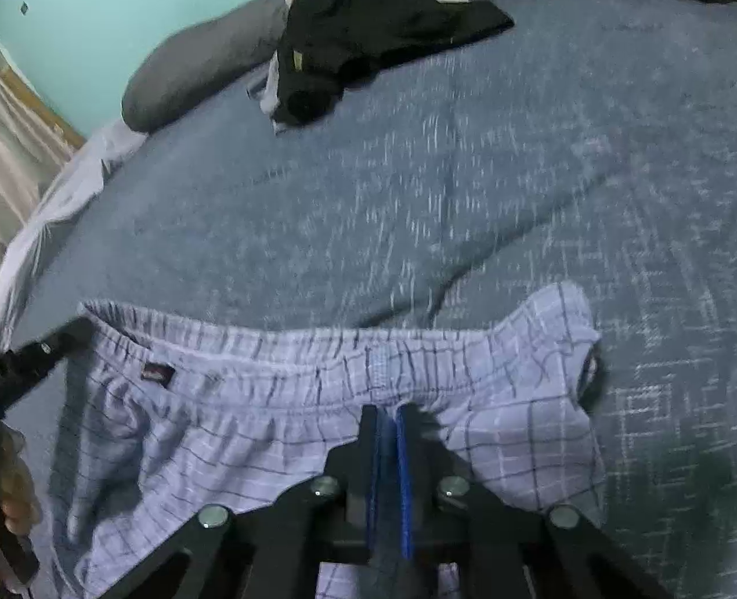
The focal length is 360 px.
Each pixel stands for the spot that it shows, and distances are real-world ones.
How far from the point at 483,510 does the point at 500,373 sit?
0.195 feet

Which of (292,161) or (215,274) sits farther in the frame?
(292,161)

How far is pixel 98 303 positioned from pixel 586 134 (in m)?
0.35

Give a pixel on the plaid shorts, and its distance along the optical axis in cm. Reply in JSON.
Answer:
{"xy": [284, 425], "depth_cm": 14.6}

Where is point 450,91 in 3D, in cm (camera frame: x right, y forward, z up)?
(7.0, 27.5, 18.8)

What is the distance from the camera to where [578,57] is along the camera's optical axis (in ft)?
0.81

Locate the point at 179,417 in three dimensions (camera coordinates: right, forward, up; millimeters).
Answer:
(-103, 166, -61)

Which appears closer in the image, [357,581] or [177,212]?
[357,581]

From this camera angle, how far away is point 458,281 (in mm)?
161

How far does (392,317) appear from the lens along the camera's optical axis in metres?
0.16

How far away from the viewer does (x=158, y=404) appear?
17.3 centimetres

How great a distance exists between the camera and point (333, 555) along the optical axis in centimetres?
6.2

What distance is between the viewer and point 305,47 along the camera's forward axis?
37.3 centimetres

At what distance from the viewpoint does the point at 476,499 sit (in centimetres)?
6.8

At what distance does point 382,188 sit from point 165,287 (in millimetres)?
205

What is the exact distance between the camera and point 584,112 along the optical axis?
19.2 centimetres

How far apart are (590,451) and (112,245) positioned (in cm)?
60.7

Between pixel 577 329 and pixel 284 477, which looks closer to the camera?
pixel 577 329
